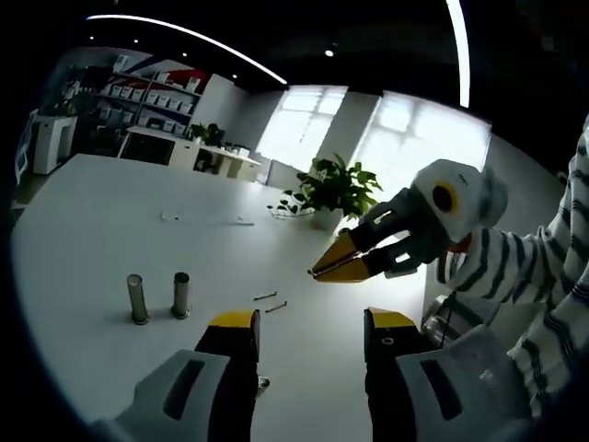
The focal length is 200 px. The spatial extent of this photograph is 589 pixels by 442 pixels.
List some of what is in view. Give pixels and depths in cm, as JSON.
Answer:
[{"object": "potted plant", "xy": [335, 190], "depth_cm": 86.0}]

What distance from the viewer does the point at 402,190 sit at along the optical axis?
18.5 cm

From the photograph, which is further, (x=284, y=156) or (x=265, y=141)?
(x=265, y=141)

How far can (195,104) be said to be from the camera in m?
3.591

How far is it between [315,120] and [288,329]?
3.643 m

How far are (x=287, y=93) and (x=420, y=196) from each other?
470.0 centimetres

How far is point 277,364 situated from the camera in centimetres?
20.1

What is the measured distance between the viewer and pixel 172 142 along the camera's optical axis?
2110mm

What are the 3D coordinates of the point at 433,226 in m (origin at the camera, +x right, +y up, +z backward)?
(0.121, -0.002, -0.160)

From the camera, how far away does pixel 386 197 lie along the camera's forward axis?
240.5 centimetres

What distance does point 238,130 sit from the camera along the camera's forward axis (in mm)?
4590

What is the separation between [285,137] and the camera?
363.0 centimetres

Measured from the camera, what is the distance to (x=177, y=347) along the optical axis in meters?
0.151

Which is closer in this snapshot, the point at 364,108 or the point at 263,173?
the point at 364,108

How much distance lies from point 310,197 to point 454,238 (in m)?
0.754

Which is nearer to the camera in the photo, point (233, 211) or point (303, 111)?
point (233, 211)

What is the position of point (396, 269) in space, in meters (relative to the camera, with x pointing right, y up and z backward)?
(0.080, -0.040, -0.162)

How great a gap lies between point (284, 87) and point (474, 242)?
192.89 inches
